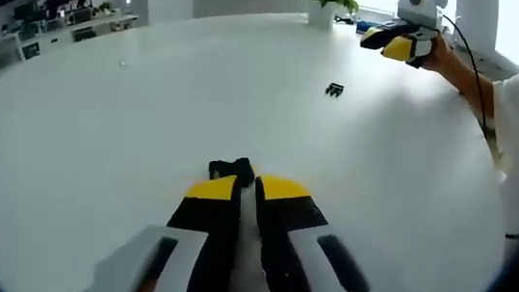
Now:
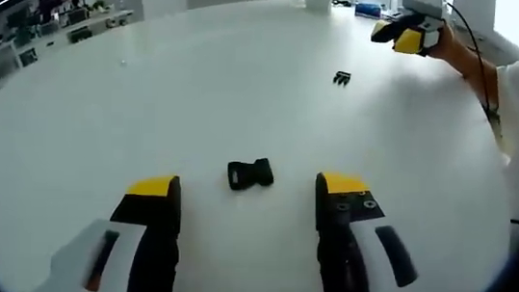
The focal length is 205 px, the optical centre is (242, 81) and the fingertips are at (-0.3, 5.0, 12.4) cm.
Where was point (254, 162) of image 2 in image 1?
[234, 161]
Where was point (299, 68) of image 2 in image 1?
[293, 79]
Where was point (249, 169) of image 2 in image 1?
[230, 168]
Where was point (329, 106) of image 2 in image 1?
[320, 116]
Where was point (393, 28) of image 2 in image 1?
[384, 35]
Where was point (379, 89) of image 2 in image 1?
[374, 102]
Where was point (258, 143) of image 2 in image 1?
[244, 144]
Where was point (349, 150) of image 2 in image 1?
[335, 160]
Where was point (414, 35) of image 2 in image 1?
[405, 42]
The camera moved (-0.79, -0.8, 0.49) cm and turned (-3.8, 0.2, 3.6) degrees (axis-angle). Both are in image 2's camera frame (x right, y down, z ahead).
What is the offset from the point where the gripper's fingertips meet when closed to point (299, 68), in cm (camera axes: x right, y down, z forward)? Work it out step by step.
Match in image 1: (293, 79)
Lens distortion: small
Without the rotation = (293, 79) rotated by (3.8, -0.2, -3.6) degrees = (292, 62)
Disparity in x = 292 - 299 = -7 px, too small to triangulate
Estimated depth ≈ 29.4 cm
Right of the camera ≈ 8.6 cm
Down from the camera ≈ -1.9 cm
Offset = (right, down, depth) - fingertips = (8.6, -1.9, 29.4) - (-0.3, 5.0, 12.4) = (8.9, -6.9, 17.0) cm
Between the fingers? no
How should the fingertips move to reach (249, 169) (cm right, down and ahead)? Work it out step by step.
Match in image 1: (230, 168)
Lens distortion: small
Without the rotation = (230, 168) rotated by (3.8, -0.2, -3.6) degrees = (235, 153)
Disparity in y = 153 - 169 = -16 px
Pixels from centre = 153 - 81 = 72 px
Depth = (focal length * move down - pixels from centre * move ahead) / disparity = (205 * (-0.8) - 72 * 0.49) / (-16) = (-164 - 35.28) / (-16) = -199.28 / (-16) = 12.5 cm
Right of the camera ≈ 0.5 cm
Down from the camera ≈ 5.6 cm
Offset = (right, down, depth) - fingertips = (0.5, 5.6, 12.5) - (-0.3, 5.0, 12.4) = (0.8, 0.6, 0.1) cm
Between the fingers? yes
